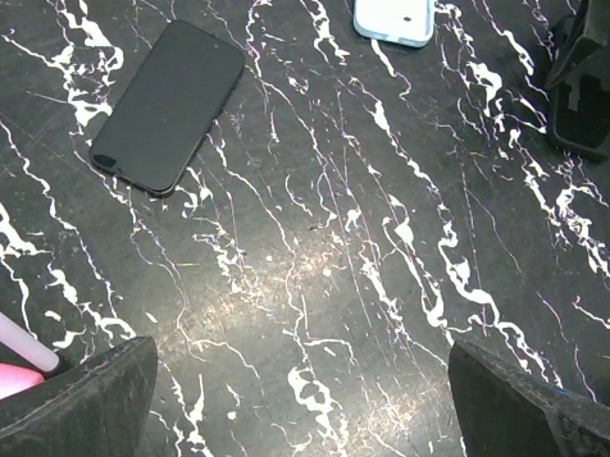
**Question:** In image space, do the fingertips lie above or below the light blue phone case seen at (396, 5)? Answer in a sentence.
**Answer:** The fingertips appear below the light blue phone case seen at (396, 5) in the picture.

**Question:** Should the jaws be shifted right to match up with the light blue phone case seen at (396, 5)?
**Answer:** Yep.

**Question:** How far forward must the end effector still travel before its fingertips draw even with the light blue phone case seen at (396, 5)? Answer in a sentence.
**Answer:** In the pointing direction, the distance still to close between the jaws and the light blue phone case seen at (396, 5) is 0.430 metres.

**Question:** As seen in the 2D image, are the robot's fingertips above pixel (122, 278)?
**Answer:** Nope.

